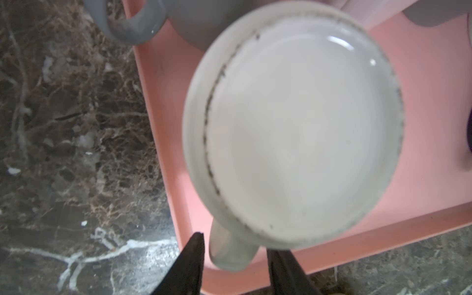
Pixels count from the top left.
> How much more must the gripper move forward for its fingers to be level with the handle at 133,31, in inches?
Close to 1.9 in.
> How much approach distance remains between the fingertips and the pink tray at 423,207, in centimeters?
6.1 cm in the pointing direction.
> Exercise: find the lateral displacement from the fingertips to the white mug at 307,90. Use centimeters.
That's 2.3 cm to the right.
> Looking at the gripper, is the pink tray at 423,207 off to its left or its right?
From what I can see, right.
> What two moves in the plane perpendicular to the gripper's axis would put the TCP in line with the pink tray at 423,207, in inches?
Shift 7.7 in to the right and 1.6 in down.
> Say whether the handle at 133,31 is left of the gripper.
Yep.
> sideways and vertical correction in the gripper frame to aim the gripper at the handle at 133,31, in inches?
Aligning the claw with the handle at 133,31 in gripper coordinates takes 2.2 in to the left and 3.9 in up.
